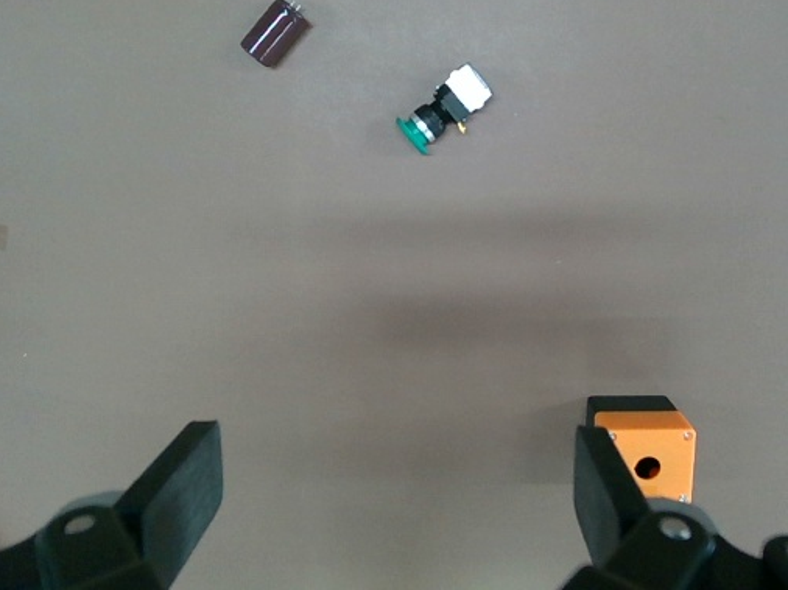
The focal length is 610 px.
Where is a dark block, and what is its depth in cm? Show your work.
Pixel: (274, 30)
Edges: (253, 58), (297, 6)
Apparent span = √((297 - 253)² + (58 - 6)²) = 68 px
Real span ≈ 5.5 cm
Depth = focal length × real span / apparent span = 610 × 5.5 / 68 = 49.3 cm
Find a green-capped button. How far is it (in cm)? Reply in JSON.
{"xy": [443, 111], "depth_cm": 49.3}
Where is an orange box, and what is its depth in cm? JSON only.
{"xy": [645, 452], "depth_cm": 50.0}
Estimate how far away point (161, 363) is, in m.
0.557
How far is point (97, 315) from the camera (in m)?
0.550
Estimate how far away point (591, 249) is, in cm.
53.6
